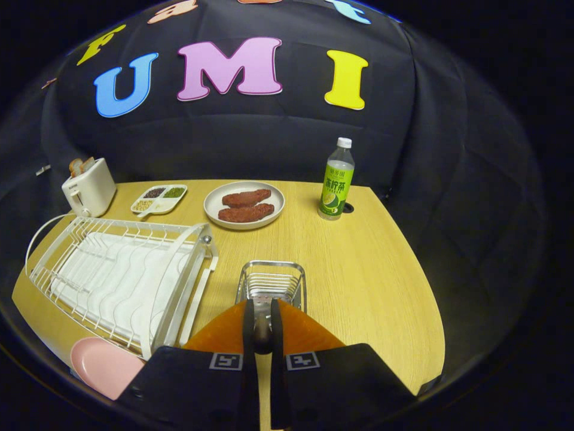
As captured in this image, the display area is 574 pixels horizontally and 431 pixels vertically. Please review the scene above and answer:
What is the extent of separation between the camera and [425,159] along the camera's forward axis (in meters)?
0.626

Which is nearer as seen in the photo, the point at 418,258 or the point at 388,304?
the point at 388,304

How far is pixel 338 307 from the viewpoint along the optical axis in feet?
0.862

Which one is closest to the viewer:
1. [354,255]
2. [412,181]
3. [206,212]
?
[354,255]

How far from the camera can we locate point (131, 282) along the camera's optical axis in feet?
0.809

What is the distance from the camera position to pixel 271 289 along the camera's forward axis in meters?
0.261

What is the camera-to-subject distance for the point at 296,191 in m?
0.563

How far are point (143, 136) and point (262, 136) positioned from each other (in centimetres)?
45.6

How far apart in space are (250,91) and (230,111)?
10.4 cm

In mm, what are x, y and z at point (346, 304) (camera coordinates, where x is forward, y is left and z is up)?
(268, -97, -157)

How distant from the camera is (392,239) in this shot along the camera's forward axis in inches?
16.05

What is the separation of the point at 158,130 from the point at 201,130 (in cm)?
17.3

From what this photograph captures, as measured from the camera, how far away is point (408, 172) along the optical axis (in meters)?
0.725

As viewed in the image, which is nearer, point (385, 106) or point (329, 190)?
point (329, 190)

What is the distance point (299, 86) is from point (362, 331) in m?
0.748

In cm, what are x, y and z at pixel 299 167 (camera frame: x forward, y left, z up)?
(70.8, -4.8, 20.5)

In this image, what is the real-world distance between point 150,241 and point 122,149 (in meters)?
0.563

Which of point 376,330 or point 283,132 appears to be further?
point 283,132

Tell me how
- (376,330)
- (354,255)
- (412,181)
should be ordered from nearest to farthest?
1. (376,330)
2. (354,255)
3. (412,181)

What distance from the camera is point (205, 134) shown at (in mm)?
584

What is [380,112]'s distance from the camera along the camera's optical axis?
0.600 metres

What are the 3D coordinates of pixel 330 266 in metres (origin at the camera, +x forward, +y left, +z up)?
(0.337, -0.080, -0.104)

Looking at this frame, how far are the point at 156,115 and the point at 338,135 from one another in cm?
66.4
